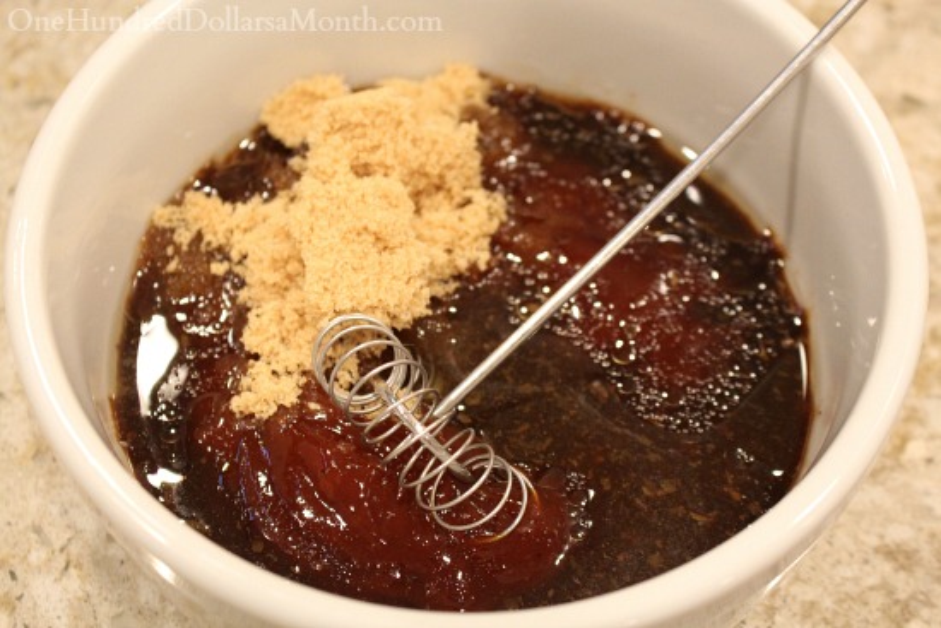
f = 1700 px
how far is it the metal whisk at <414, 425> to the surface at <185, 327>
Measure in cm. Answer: 5.4 centimeters
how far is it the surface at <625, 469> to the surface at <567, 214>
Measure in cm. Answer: 5.6 centimeters
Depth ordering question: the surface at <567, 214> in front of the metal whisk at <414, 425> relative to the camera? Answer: No
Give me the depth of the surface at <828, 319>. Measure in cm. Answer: Around 30.2 centimeters.
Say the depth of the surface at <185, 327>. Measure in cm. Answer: The surface at <185, 327> sits about 30.4 centimeters away.
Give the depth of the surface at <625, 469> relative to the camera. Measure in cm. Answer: I'd estimate 29.0 centimeters.
